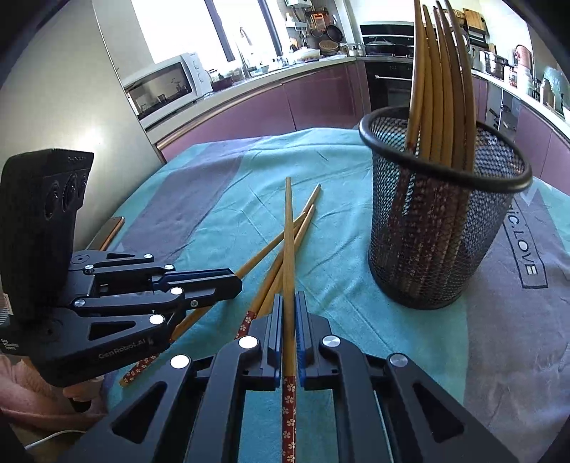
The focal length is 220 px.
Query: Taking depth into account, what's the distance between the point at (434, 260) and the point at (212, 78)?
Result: 148.0 cm
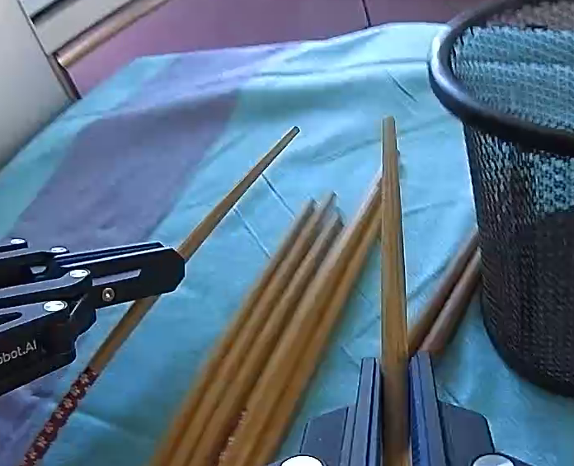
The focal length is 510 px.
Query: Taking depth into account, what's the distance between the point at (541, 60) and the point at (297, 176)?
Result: 14.4 cm
